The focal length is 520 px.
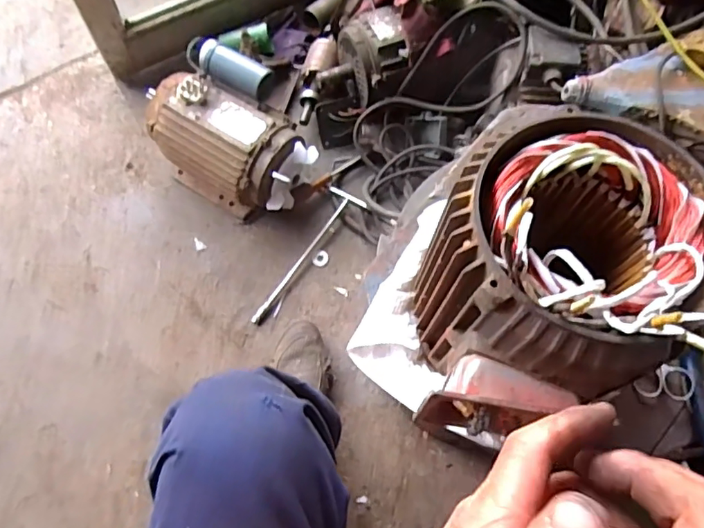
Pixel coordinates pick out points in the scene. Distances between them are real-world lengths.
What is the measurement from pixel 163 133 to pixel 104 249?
241 millimetres

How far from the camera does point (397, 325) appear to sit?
490 mm

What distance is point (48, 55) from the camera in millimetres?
1046

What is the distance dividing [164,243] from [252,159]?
9.67 inches

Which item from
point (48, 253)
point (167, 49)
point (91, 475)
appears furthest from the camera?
point (167, 49)

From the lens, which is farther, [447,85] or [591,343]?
[447,85]

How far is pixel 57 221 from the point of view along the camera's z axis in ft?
3.02

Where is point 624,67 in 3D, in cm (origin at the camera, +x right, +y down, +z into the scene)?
(42.9, -31.0, 82.8)

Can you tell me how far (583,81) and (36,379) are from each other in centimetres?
98.9

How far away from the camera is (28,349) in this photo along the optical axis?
33.42 inches

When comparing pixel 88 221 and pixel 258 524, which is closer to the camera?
pixel 258 524

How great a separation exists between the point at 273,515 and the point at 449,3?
833 mm

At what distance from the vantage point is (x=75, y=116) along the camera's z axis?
99.3 centimetres

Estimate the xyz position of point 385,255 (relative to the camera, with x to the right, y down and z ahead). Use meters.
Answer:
(0.036, -0.009, 0.552)

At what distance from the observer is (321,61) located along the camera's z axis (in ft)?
3.30

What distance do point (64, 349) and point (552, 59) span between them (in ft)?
3.04

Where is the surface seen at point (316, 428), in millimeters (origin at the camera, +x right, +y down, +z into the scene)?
(-27, 121, 384)

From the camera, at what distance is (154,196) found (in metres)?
0.95

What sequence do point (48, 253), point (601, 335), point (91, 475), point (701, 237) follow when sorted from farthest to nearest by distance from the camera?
point (48, 253)
point (91, 475)
point (701, 237)
point (601, 335)

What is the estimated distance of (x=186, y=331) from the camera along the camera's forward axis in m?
0.87

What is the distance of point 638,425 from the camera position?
0.49 m

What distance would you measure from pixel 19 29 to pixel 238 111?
60.5 cm

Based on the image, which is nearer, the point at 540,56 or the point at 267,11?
the point at 540,56
